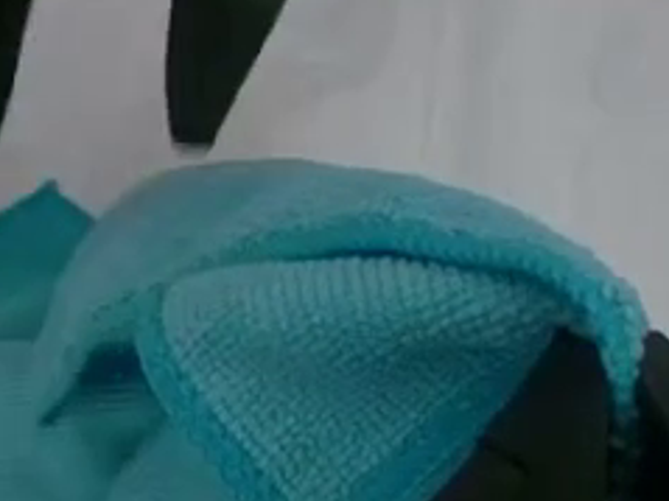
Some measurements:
The distance from the camera to the spot at 580,379 is 0.08 meters.
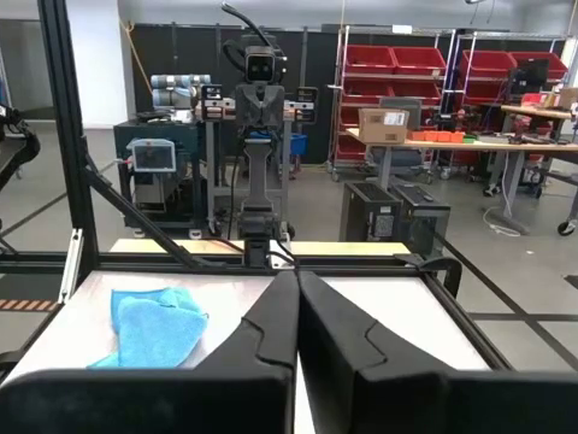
The distance from the camera to the spot at 390,24 is 4.57 meters.
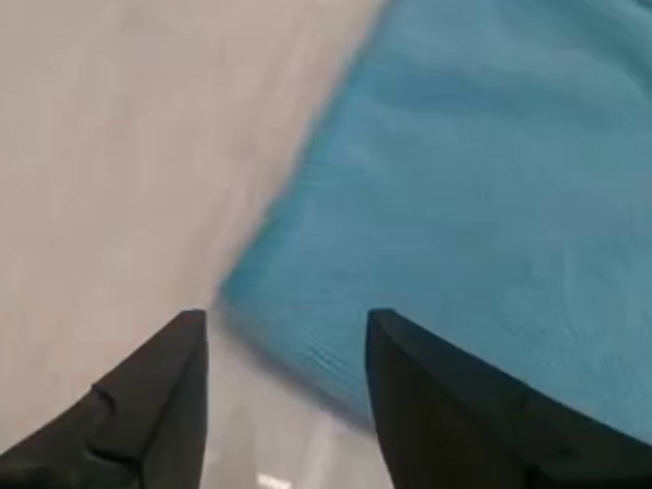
The distance from the camera to the spot at 499,279 is 0.20 meters.
